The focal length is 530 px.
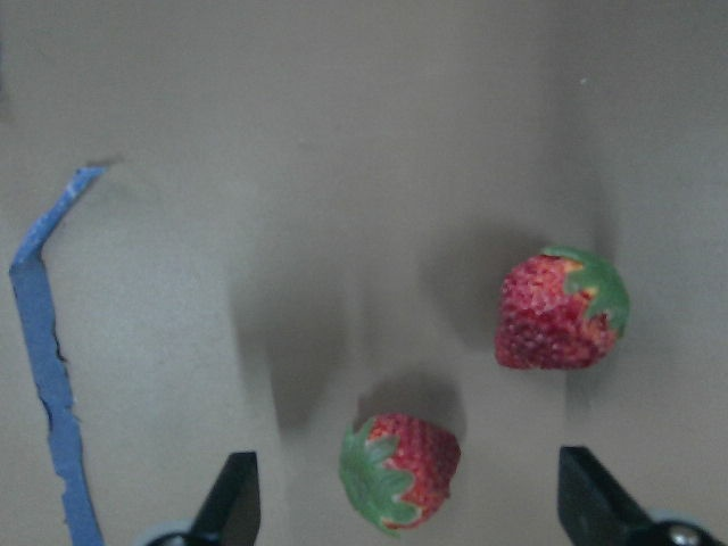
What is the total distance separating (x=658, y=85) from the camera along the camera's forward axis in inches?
5.45

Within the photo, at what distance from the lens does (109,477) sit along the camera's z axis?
0.16 meters

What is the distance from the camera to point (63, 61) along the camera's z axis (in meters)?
0.13

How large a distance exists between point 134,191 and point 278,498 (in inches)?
4.06

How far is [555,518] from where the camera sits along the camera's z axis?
0.18 m

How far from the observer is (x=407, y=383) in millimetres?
160

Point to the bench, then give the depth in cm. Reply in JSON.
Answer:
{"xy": [286, 171], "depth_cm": 13.8}

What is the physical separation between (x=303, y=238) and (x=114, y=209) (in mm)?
50

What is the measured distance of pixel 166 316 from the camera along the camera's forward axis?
0.15m

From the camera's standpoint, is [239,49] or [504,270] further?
[504,270]

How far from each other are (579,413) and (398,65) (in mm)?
118

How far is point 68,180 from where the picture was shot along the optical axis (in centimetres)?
13.5

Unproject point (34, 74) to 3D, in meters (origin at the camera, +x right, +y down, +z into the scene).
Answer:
(-0.080, -0.049, 0.128)

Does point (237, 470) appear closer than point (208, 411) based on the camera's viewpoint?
Yes

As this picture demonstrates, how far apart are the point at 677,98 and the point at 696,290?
57mm

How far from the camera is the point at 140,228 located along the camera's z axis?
140 mm

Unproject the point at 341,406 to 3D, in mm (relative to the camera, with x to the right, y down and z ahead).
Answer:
(-7, 40, 160)
